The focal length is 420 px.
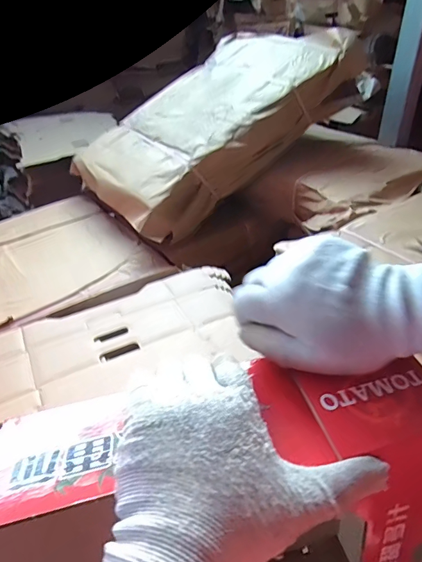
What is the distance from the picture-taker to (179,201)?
42.21 inches

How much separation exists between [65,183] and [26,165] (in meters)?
0.154

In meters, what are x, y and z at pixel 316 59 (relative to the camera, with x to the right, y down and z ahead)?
(0.295, -0.620, 1.170)

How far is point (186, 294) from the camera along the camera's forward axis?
0.856 m

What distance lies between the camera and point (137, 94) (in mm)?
2540

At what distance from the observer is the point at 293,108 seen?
114.3 centimetres

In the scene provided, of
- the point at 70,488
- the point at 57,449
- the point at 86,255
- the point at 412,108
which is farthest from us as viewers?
the point at 412,108

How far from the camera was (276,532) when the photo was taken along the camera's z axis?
193mm

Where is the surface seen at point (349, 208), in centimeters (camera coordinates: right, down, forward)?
(32.8, -17.1, 98.8)

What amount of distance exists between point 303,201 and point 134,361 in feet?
2.208

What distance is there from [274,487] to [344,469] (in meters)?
0.039

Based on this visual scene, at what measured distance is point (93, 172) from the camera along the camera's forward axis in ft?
4.038

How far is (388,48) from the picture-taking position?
1462 mm

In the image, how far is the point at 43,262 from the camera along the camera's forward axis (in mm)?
1065

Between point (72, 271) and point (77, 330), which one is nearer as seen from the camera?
point (77, 330)

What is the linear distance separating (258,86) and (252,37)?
0.326 meters

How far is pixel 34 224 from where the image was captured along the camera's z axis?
1268 millimetres

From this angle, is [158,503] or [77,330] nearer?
[158,503]

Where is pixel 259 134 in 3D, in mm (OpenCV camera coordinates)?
(131, -397, 1130)

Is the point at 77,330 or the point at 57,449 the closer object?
the point at 57,449

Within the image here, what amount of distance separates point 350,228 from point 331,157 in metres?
0.600

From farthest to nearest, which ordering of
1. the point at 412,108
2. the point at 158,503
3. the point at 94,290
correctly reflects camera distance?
1. the point at 412,108
2. the point at 94,290
3. the point at 158,503

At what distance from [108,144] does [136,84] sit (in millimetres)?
1454
